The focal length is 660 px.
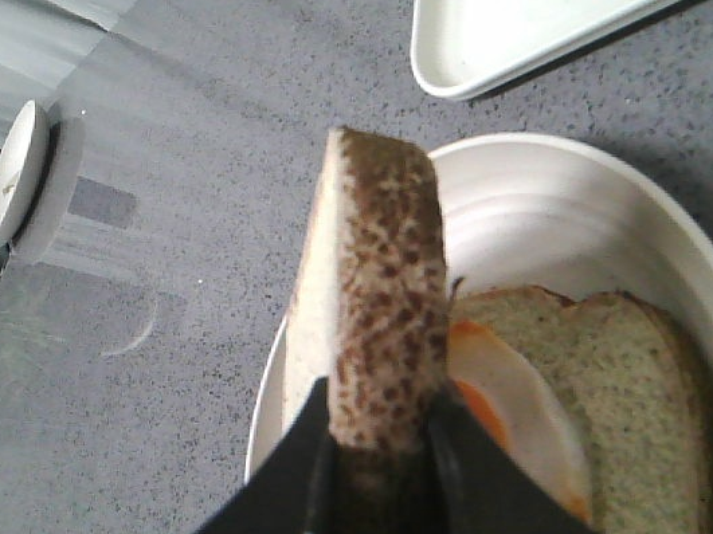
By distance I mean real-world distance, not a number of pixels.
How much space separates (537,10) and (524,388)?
14.0 centimetres

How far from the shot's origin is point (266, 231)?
34.0 centimetres

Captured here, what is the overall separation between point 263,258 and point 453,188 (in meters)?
0.14

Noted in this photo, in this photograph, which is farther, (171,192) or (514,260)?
(171,192)

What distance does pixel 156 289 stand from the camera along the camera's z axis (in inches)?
17.07

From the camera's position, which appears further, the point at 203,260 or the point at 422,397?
the point at 203,260

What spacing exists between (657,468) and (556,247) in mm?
72

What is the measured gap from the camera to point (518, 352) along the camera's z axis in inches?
6.81

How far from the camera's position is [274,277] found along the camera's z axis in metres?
0.32

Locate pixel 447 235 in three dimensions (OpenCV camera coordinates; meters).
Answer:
(0.032, -0.011, 0.228)

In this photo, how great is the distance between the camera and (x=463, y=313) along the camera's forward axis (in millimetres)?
194

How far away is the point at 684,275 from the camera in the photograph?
5.74 inches

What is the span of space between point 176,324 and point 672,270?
11.88 inches

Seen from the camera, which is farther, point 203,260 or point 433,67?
point 203,260

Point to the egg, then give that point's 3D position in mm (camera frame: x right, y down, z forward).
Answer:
(520, 404), at (41, 34, 165)

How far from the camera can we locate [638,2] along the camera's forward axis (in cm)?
18.4

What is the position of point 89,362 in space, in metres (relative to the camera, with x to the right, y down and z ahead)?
(-0.196, 0.070, 0.496)

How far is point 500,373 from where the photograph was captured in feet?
0.56

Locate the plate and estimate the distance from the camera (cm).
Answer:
(698,298), 14.2 cm

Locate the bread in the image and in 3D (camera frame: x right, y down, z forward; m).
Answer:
(373, 337), at (0.002, 0.010, 0.092)
